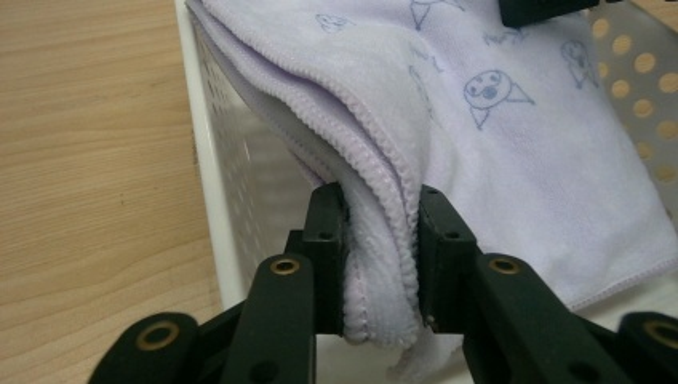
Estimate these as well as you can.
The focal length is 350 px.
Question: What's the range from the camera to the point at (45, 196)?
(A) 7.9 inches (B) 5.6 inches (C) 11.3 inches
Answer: (A)

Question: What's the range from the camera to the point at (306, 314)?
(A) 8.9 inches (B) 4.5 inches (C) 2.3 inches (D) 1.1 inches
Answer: (C)

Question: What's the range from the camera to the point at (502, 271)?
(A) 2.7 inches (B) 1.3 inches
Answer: (A)

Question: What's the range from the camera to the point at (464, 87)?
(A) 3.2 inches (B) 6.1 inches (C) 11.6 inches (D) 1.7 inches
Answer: (B)

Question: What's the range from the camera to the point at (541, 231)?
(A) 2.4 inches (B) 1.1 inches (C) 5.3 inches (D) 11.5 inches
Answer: (C)

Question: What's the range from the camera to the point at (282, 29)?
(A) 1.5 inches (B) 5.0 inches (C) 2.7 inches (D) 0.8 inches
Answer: (B)

